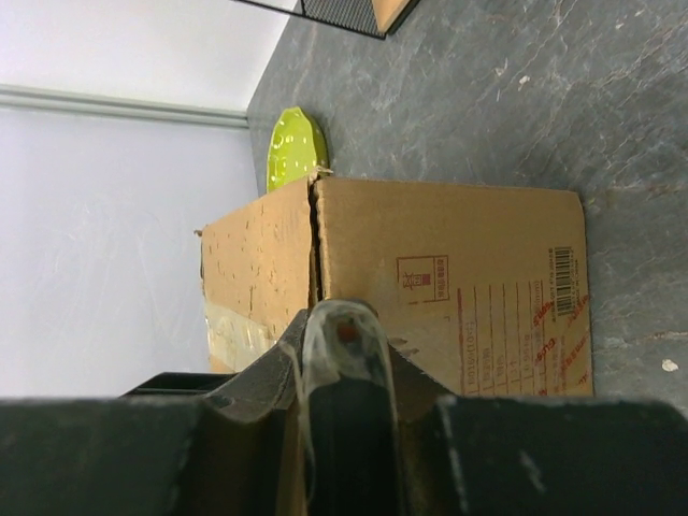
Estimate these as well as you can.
Input: Where along the depth axis is the spot at (x=671, y=396), counting from the camera? Roughly is fine. Spell it out.
Output: Twenty-three centimetres.
Input: Where along the depth axis is the spot at (x=368, y=187), counting from the camera? Roughly is fine. Spell it out.
Output: Eighteen centimetres.
Input: Where along the depth axis is the spot at (x=539, y=238), counting from the camera? Roughly is fine. Spell it out.
Output: Twenty-four centimetres.
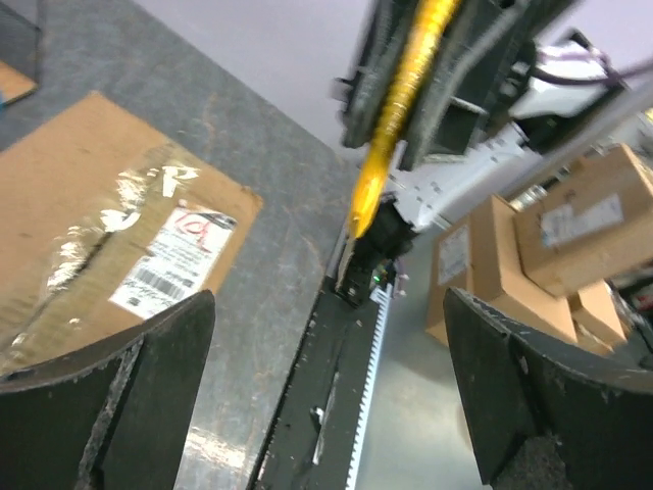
Input: Where along the depth axis is the spot at (x=28, y=336), counting from the camera? Roughly is fine. Spell it out.
Output: Twenty-four centimetres.
Input: Where along the depth axis is the spot at (x=335, y=49), counting from the camera? Roughly is fine. Spell it out.
Output: Seventy-eight centimetres.
Input: Where along the depth axis is the spot at (x=457, y=225), counting from the camera? Roughly is fine. Spell it out.
Output: Eighty-five centimetres.
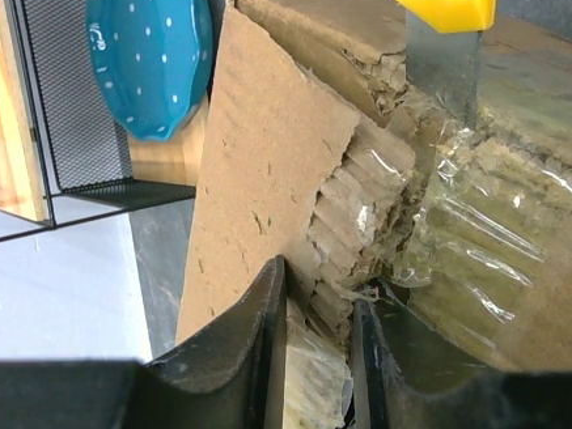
Input: Where along the depth axis is the spot at (x=212, y=224), counting from the camera? Roughly is fine. Spell it out.
Output: Eighteen centimetres.
Input: Where along the depth axis is the spot at (x=571, y=217), counting from the camera? Roughly is fine. Spell it out.
Output: Ten centimetres.
Input: Where along the depth axis is the spot at (x=67, y=323), counting from the camera? Roughly is fine. Spell it out.
Output: Sixty-five centimetres.
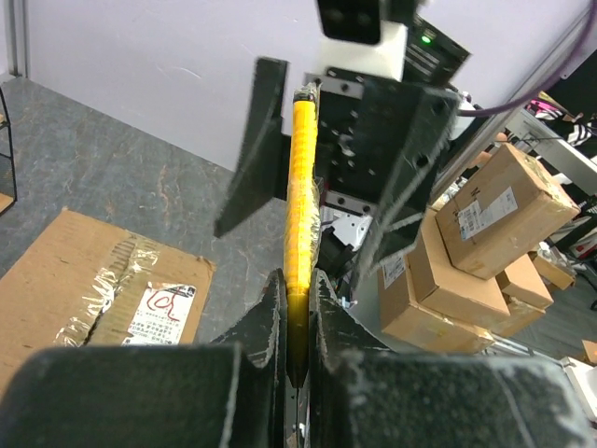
Input: Where along the depth axis is the spot at (x=138, y=274), counting from the camera? Roughly is fine. Spell it out.
Output: Forty centimetres.
Input: Where along the depth axis is the spot at (x=306, y=302), counting from the camera? Roughly is fine. Spell it out.
Output: Ten centimetres.
Input: Where along the depth axis is the spot at (x=323, y=171), counting from the camera? Roughly is fine. Spell it out.
Output: Twenty-six centimetres.
